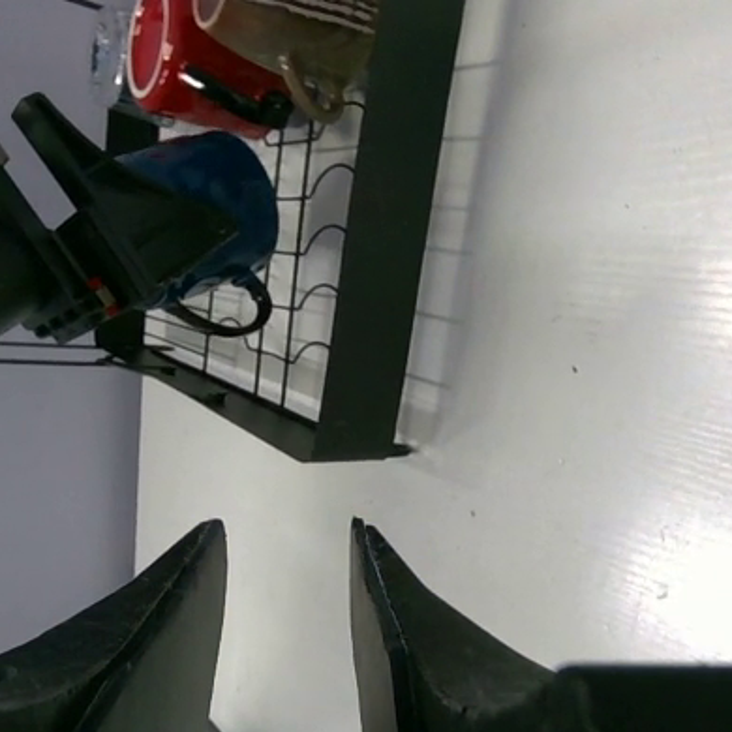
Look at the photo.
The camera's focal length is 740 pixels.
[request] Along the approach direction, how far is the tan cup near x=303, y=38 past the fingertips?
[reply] 33.5 centimetres.
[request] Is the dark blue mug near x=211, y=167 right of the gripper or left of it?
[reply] Left.
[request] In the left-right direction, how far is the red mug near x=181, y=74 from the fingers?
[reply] 7.5 centimetres to the left.
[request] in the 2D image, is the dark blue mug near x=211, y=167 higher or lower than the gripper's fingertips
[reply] Higher.
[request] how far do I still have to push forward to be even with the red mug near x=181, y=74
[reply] 36.8 centimetres.
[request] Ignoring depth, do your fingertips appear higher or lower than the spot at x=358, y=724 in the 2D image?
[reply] Higher.
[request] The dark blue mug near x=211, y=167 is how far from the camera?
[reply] 39.9 centimetres.
